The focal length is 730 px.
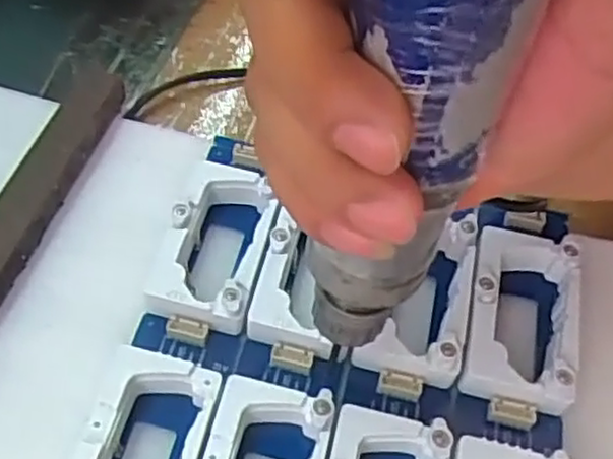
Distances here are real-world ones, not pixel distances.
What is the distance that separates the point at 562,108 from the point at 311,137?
0.203 feet

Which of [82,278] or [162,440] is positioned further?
[82,278]

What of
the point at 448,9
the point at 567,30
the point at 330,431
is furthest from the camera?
the point at 330,431

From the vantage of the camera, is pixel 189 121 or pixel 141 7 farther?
pixel 141 7

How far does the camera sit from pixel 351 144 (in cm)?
15.5

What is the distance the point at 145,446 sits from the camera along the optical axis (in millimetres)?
258

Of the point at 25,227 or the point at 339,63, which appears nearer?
the point at 339,63

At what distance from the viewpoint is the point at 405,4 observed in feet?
0.465

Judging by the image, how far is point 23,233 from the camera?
0.949 ft

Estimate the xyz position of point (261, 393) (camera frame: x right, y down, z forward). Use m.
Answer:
(-0.016, 0.057, 0.255)

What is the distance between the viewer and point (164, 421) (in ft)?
0.864

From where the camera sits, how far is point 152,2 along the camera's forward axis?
418 mm

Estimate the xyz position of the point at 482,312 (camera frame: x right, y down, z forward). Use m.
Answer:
(0.066, 0.031, 0.281)

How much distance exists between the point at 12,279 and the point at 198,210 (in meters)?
0.079

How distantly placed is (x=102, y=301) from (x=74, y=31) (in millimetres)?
185

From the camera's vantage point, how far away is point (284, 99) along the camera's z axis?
0.523 ft

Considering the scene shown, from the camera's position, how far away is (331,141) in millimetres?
157

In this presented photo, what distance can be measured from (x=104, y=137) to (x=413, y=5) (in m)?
0.225

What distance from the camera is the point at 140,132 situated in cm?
33.8

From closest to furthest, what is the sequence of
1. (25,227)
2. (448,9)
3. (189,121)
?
(448,9)
(25,227)
(189,121)

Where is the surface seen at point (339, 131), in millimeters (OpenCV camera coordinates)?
(7, -21, 154)

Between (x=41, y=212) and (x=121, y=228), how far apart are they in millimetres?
34

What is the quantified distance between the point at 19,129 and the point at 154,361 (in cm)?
15.1
